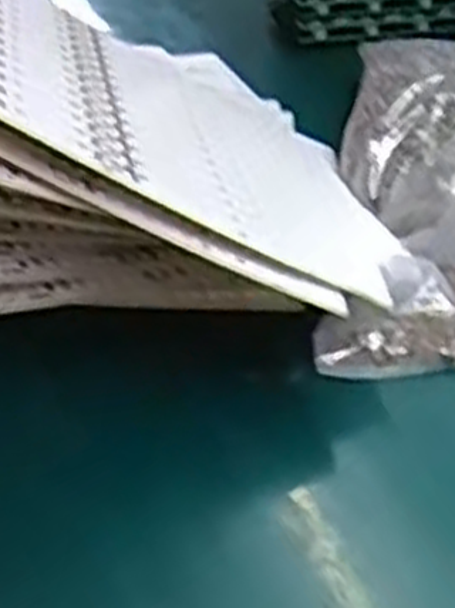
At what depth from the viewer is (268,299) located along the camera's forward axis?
2.193 feet

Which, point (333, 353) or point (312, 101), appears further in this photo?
point (312, 101)

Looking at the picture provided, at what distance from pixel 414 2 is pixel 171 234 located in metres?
0.50

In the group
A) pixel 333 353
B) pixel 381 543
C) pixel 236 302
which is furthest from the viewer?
pixel 236 302

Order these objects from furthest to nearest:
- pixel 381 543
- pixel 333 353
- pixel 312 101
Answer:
pixel 312 101, pixel 333 353, pixel 381 543

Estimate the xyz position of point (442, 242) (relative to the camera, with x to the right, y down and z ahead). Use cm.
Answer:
(12.6, -3.6, 64.7)

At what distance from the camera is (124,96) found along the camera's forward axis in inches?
24.68

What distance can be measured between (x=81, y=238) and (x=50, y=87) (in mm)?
84

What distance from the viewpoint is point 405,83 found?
2.440 ft

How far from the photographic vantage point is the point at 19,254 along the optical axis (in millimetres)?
591

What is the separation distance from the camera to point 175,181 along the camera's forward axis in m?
0.56

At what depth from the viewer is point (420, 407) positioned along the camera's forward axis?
58.9 cm

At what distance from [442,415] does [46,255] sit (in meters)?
0.23

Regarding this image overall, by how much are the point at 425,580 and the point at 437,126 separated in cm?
32.9

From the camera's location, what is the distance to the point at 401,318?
0.60 meters

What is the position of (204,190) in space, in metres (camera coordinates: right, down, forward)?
(-0.012, -0.059, 0.572)

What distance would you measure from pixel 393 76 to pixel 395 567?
389 millimetres

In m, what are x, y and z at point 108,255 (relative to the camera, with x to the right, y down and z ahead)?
(-0.066, -0.027, 0.614)

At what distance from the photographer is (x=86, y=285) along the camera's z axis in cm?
61.8

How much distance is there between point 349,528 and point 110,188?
0.20m

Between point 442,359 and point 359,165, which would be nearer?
point 442,359

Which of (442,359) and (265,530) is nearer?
(265,530)

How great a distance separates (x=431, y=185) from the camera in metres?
0.69
